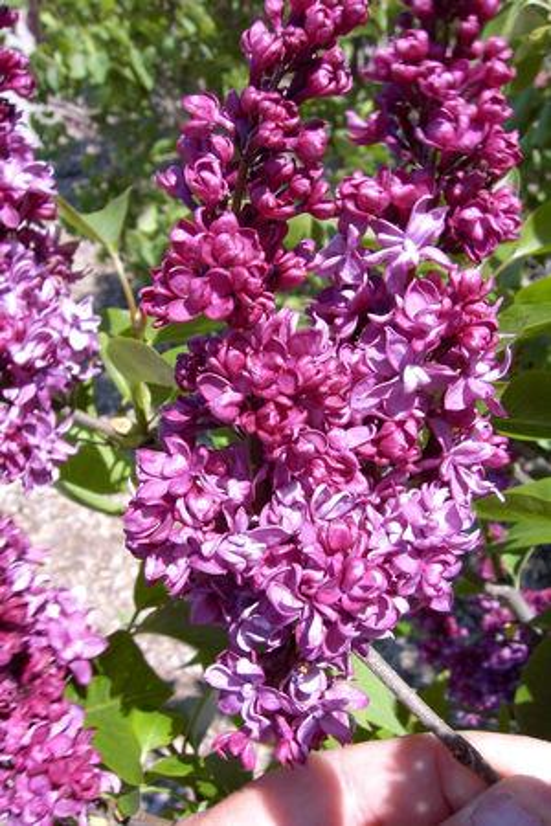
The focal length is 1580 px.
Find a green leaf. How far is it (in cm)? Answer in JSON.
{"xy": [127, 709], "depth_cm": 46.8}
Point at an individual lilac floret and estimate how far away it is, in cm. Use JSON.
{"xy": [410, 241], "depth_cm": 33.1}
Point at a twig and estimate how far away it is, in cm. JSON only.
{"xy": [432, 720], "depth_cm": 36.5}
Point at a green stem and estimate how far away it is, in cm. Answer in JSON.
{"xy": [127, 292], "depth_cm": 48.8}
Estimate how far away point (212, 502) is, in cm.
32.7
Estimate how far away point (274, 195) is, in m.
0.329
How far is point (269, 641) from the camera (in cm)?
33.1
